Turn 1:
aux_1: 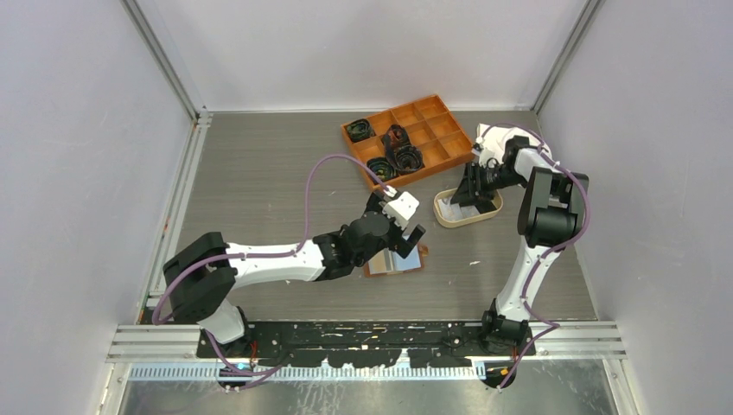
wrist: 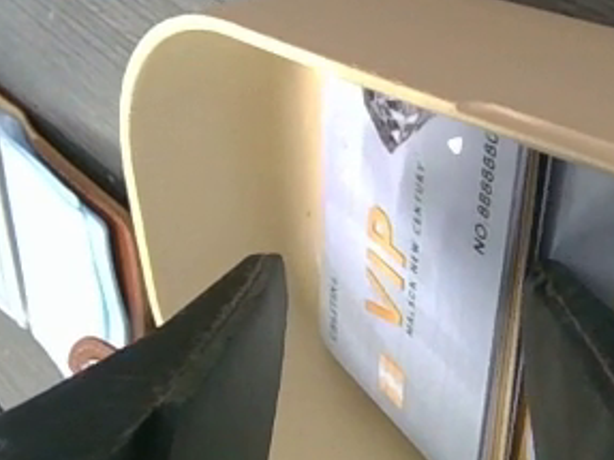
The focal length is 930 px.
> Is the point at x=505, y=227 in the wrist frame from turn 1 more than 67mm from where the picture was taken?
yep
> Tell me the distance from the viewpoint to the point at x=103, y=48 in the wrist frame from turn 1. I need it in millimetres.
261
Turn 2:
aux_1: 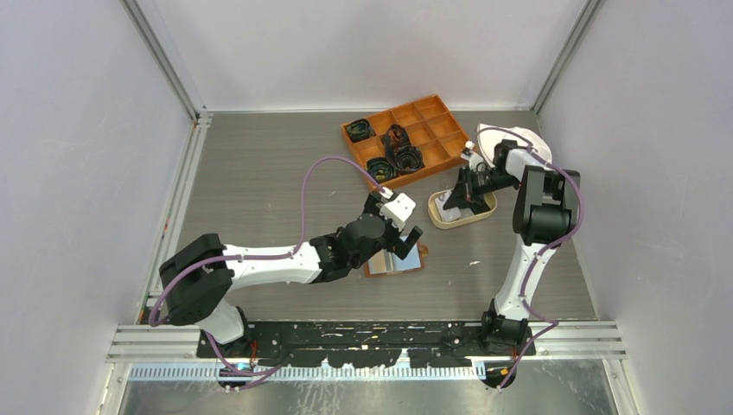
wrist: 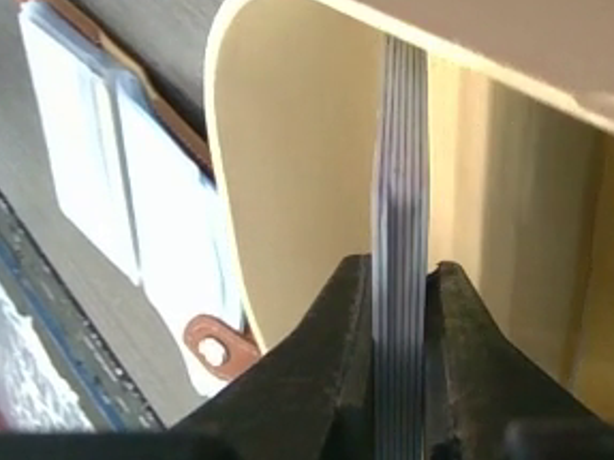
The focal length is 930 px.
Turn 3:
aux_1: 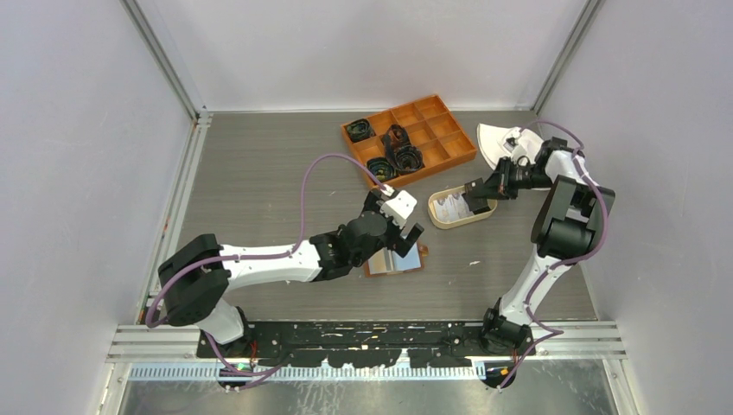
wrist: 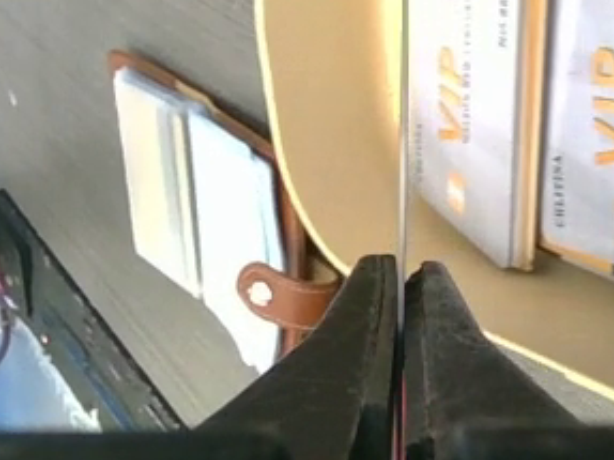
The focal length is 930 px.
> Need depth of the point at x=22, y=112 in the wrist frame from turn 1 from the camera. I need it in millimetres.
320
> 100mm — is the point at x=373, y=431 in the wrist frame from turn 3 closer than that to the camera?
yep
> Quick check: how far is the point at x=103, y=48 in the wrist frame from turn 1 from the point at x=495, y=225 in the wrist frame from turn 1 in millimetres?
154
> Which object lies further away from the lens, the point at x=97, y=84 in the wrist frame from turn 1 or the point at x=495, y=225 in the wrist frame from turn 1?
point at x=97, y=84 in the wrist frame from turn 1
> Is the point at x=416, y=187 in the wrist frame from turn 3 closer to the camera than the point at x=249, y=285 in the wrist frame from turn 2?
nope
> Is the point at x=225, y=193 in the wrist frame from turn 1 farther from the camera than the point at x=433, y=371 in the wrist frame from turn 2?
yep
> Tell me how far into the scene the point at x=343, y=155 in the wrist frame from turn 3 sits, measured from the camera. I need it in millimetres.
262
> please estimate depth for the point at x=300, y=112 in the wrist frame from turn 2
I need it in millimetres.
166
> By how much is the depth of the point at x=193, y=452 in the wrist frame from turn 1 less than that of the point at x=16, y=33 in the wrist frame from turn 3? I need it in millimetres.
500
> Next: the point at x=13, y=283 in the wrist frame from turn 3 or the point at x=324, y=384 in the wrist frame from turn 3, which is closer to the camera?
point at x=324, y=384 in the wrist frame from turn 3
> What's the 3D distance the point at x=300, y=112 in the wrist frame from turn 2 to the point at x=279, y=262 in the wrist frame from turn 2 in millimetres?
31
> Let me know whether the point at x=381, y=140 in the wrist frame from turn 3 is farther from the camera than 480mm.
nope
